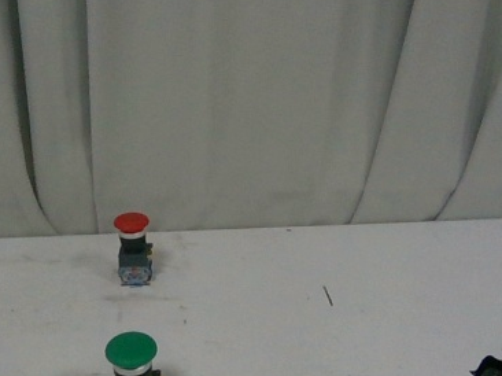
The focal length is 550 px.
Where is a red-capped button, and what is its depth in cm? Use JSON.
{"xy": [133, 221], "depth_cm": 58.1}
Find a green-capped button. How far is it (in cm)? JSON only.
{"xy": [130, 349], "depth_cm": 39.7}
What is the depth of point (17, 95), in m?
0.60
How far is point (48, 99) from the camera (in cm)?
59.7
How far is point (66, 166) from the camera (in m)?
0.65
